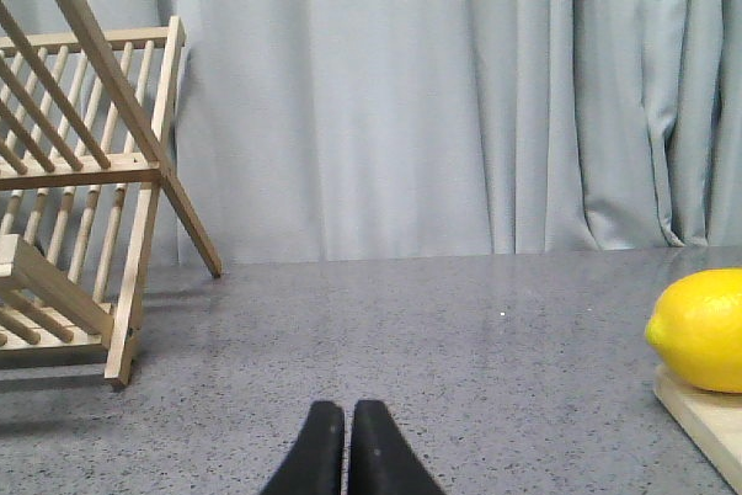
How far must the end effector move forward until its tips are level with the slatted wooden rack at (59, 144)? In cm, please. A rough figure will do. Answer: approx. 37 centimetres
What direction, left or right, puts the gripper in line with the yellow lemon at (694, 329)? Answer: right
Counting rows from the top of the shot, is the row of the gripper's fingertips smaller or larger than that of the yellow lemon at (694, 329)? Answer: larger
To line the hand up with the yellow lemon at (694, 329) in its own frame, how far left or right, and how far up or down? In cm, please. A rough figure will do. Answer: 17 centimetres to the right; 6 centimetres down
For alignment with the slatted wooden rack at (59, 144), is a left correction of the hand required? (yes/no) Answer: yes
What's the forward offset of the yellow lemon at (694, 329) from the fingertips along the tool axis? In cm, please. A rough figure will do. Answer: approx. 17 centimetres
